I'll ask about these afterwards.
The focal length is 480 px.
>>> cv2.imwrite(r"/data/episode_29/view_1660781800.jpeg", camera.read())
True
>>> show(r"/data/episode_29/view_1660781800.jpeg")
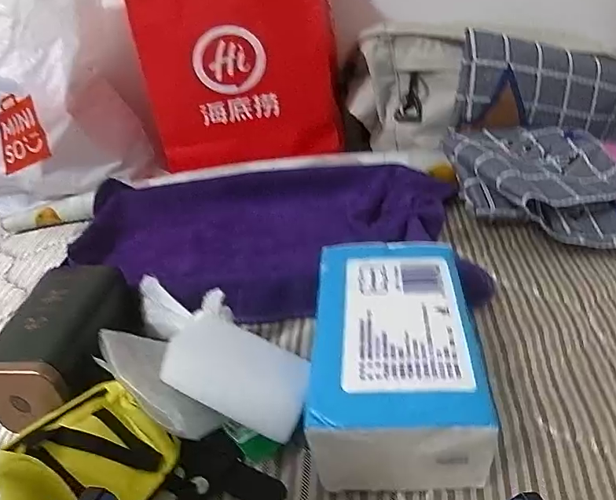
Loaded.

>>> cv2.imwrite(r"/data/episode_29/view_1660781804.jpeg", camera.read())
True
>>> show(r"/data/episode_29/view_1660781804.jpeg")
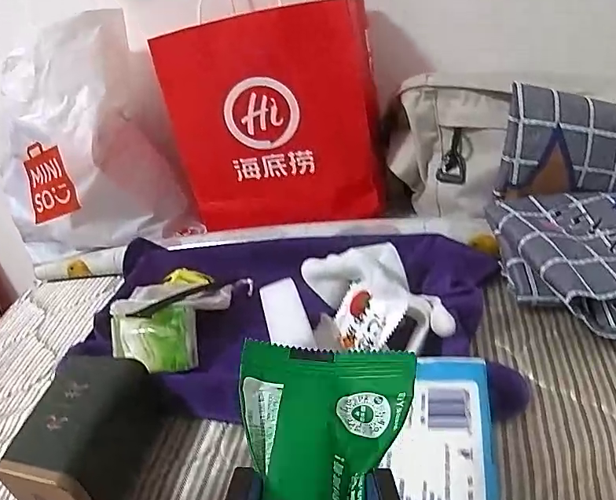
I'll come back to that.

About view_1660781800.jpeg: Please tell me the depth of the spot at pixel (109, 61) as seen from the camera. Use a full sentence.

In camera coordinates, the spot at pixel (109, 61) has a depth of 585 millimetres.

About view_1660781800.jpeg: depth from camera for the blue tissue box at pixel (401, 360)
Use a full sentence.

Along the camera's viewing axis, the blue tissue box at pixel (401, 360) is 233 millimetres out.

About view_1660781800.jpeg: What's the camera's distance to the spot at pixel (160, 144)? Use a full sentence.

The spot at pixel (160, 144) is at a depth of 669 millimetres.

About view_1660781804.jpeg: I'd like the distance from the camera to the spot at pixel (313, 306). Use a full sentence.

The z-distance from the camera to the spot at pixel (313, 306) is 459 millimetres.

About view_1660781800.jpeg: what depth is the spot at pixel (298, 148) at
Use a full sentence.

The distance between the lens and the spot at pixel (298, 148) is 600 millimetres.

